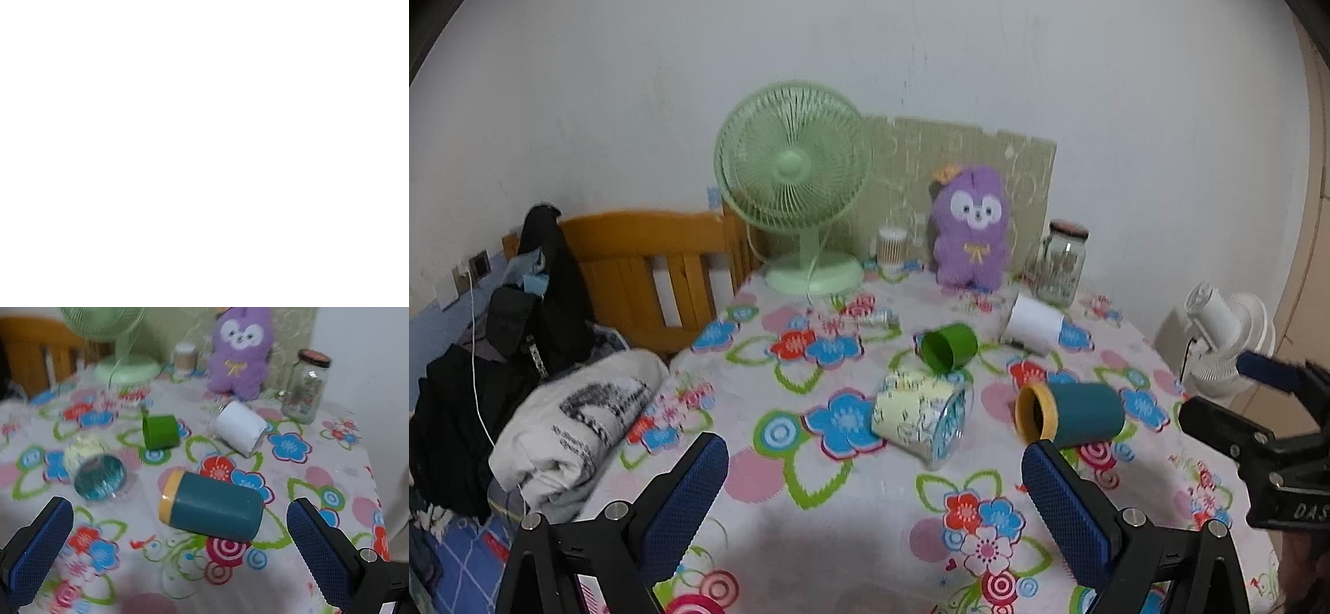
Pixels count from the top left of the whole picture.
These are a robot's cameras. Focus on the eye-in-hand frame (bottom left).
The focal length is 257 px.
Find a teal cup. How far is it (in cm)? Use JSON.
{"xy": [212, 512], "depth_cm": 25.5}
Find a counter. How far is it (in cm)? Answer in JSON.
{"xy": [140, 607], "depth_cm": 20.2}
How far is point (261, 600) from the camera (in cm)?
21.0
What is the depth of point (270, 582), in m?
0.23
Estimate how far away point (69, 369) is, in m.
0.81
